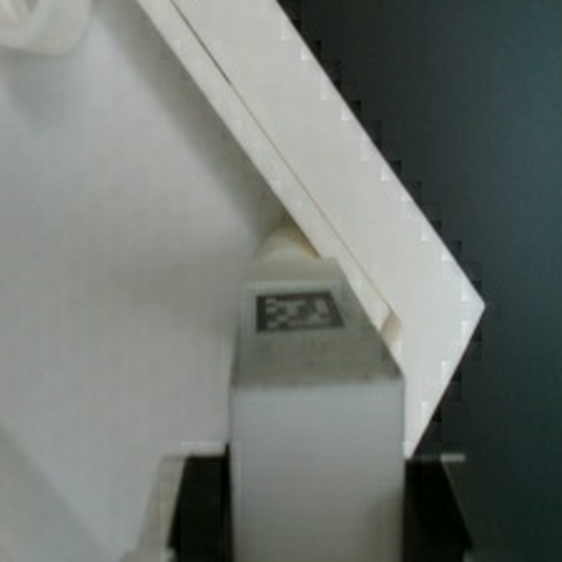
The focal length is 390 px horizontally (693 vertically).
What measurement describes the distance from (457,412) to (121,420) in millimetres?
143

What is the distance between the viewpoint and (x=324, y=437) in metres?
0.066

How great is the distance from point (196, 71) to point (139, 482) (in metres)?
0.105

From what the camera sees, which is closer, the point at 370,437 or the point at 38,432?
the point at 370,437

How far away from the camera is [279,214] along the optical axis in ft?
0.519

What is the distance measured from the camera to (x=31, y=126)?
15.8 centimetres

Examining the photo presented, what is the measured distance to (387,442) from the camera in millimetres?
67

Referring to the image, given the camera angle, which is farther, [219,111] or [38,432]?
[38,432]

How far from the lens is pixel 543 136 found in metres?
0.155

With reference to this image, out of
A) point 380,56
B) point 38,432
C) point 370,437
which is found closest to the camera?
point 370,437

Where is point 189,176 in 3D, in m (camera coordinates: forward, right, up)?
(0.158, -0.038, 0.022)

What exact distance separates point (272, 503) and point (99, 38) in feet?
0.437

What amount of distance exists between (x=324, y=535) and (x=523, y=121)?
5.32 inches

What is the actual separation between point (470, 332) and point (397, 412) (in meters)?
0.081

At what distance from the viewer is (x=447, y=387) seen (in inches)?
6.59

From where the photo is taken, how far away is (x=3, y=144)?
15.9 cm

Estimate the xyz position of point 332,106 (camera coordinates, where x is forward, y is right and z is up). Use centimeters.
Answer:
(12.7, 1.5, 3.1)

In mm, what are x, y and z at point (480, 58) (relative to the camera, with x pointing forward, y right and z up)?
(152, 75, 47)

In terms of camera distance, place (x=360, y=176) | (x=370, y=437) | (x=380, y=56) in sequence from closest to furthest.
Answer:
(x=370, y=437) < (x=360, y=176) < (x=380, y=56)

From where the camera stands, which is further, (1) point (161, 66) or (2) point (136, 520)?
(2) point (136, 520)

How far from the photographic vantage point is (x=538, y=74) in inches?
6.00

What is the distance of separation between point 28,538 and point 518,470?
21.7 centimetres

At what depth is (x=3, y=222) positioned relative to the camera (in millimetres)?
163
